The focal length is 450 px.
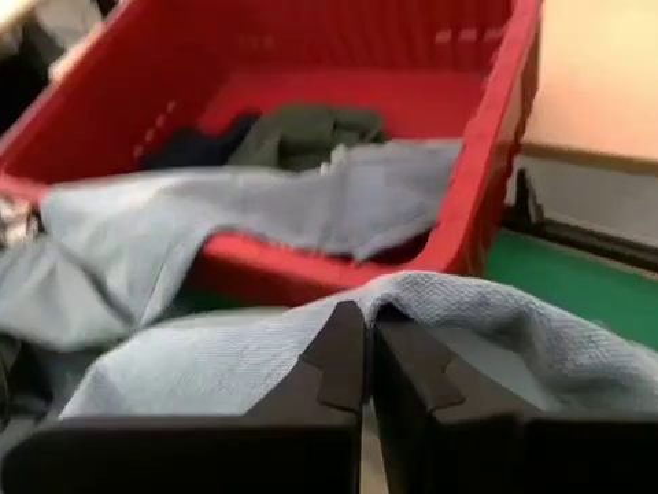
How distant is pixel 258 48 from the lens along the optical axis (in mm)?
741

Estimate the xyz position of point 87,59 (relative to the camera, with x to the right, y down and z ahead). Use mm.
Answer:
(-327, -253, 595)

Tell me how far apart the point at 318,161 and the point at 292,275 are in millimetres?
280

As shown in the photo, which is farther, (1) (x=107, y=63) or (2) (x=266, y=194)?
(1) (x=107, y=63)

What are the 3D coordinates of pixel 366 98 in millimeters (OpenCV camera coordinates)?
(53, -212, 636)

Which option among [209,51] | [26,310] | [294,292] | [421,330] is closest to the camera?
[421,330]

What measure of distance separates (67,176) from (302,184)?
36.7 cm

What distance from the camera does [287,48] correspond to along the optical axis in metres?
0.71

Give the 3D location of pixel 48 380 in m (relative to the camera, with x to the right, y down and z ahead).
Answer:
(-0.334, 0.159, 0.522)

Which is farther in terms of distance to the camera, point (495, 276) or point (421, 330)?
point (495, 276)

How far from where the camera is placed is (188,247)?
34.5 centimetres

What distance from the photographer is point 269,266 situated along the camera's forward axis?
1.040 feet

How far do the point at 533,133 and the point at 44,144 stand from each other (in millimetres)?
611

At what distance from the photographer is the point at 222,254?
0.34 m

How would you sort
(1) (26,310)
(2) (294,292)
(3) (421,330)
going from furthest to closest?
(1) (26,310) → (2) (294,292) → (3) (421,330)

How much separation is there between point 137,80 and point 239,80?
174mm

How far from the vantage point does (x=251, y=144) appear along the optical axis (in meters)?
0.57

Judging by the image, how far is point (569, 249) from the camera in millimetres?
468

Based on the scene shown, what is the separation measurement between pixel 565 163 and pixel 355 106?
11.17 inches

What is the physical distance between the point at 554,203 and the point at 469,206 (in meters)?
0.28

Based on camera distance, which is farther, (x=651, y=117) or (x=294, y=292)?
(x=651, y=117)

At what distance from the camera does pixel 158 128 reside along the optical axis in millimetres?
698

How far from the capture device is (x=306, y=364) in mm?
70
